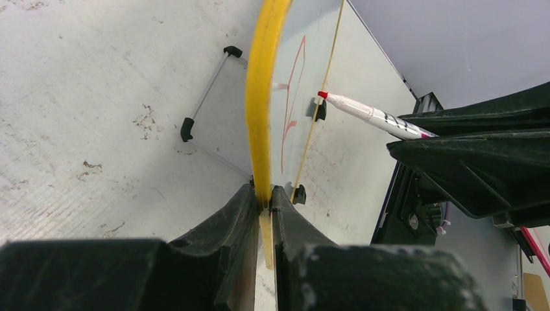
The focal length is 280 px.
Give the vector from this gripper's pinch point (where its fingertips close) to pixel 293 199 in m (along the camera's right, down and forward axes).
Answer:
(0.031, 0.035, 0.209)

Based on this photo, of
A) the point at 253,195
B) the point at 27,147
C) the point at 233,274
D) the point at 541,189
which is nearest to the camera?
the point at 233,274

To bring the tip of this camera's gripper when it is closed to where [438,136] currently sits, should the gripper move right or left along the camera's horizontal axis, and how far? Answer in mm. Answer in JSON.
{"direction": "right", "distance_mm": 104}

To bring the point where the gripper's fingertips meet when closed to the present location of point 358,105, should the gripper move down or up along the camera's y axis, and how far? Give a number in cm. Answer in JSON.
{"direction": "up", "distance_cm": 4.7}

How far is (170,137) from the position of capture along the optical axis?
291 millimetres

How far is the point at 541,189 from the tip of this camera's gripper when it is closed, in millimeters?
160

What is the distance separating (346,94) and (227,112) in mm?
252

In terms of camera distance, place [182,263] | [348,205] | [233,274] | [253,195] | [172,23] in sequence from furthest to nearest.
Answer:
[348,205] > [172,23] > [253,195] > [233,274] > [182,263]

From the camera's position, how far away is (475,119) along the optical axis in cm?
16.5

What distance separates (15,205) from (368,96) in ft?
1.75

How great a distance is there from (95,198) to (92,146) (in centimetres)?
4.7

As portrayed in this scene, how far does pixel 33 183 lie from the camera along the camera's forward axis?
0.22m

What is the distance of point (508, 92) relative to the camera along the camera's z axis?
634 mm

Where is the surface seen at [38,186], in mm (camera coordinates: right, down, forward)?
(-185, 22, 218)

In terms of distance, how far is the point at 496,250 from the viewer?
0.73 metres

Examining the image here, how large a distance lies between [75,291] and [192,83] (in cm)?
31.8

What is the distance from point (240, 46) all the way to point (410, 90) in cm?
53.4

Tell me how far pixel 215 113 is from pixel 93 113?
0.404 ft

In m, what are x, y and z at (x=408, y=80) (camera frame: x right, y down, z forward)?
(0.351, -0.204, 0.727)

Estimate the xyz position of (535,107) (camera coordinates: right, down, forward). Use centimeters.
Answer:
(14.7, -2.9, 15.6)

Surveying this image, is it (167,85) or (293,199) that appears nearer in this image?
(167,85)

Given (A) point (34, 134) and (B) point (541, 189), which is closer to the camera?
(B) point (541, 189)

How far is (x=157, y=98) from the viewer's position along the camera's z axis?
29.4 centimetres

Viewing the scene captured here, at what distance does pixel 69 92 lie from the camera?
247 millimetres

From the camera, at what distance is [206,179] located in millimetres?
303

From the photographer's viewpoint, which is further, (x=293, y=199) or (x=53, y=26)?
(x=293, y=199)

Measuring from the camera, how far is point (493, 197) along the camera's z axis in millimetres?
178
